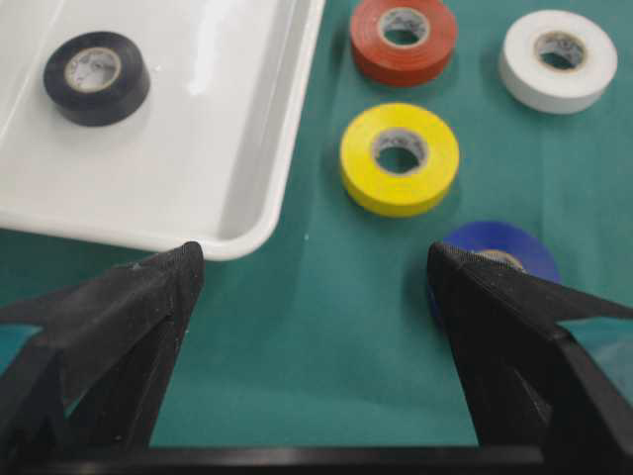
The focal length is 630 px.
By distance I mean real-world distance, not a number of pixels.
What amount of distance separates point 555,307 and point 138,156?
1.131 ft

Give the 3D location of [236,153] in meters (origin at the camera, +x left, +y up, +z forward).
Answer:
(0.046, 0.052, 0.413)

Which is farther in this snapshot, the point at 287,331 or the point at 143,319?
the point at 287,331

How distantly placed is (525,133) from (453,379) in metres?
0.176

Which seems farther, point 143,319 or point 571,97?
point 571,97

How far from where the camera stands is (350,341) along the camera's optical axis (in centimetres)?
36.1

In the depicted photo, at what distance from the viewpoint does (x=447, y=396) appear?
0.348 m

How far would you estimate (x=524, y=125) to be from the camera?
0.423 meters

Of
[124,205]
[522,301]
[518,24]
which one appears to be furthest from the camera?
[518,24]

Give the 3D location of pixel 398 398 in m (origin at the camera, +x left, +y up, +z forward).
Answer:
(-0.050, -0.091, 0.348)

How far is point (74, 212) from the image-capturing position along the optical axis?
395mm

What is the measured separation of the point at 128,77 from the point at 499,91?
25.2 cm

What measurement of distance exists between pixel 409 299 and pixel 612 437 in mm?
287

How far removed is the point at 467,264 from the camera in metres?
0.137

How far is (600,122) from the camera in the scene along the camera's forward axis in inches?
16.68

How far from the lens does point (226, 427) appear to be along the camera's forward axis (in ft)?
1.122

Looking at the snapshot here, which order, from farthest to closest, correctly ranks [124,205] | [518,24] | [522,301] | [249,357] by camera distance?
[518,24], [124,205], [249,357], [522,301]

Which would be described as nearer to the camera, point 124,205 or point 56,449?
point 56,449

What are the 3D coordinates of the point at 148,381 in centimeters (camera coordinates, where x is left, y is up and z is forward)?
(3.4, -3.1, 13.3)

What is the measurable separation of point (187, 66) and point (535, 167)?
24.7 cm

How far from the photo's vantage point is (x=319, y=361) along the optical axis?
35.7cm

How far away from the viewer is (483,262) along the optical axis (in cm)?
13.9

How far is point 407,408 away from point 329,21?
0.919 ft
